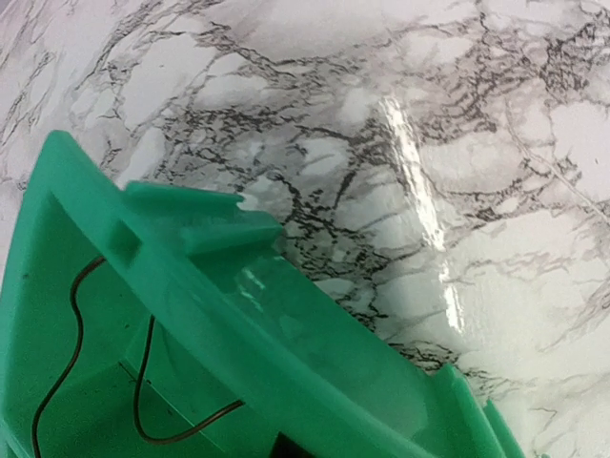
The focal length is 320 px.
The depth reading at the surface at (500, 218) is 0.105 metres.
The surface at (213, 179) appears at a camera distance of 0.128 metres.
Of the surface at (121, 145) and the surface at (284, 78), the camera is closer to the surface at (284, 78).
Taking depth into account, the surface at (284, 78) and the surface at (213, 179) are 0.051 metres apart.
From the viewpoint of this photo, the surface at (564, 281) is 0.099 metres away.
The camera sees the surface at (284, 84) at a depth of 0.120 metres.
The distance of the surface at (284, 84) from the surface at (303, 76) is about 0.008 metres.
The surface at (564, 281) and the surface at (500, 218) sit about 0.039 metres from each other.
